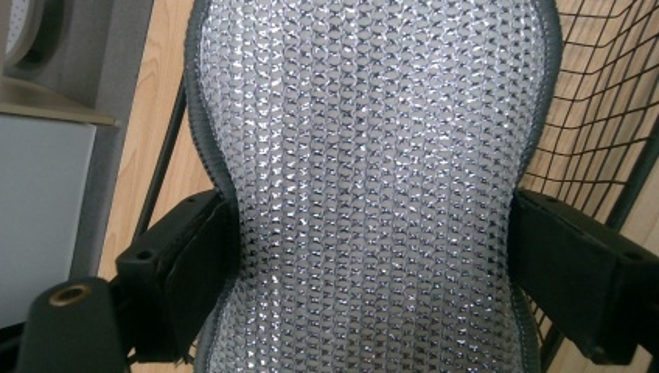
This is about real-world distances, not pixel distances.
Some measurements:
Input: The spot at pixel (66, 246) from the spot at pixel (345, 75), distance? No need to be exact.
Output: approx. 152 centimetres
Input: What's the 3D distance the spot at pixel (404, 176) to the spot at pixel (205, 120)? No need to be exact.
Output: approx. 5 centimetres
Input: Assess if the spot at pixel (0, 264) is at a larger distance from the camera than the spot at pixel (392, 327).
Output: yes
Input: Depth of the spot at pixel (66, 246) from the viewer? No need to be exact.
Output: approx. 122 centimetres
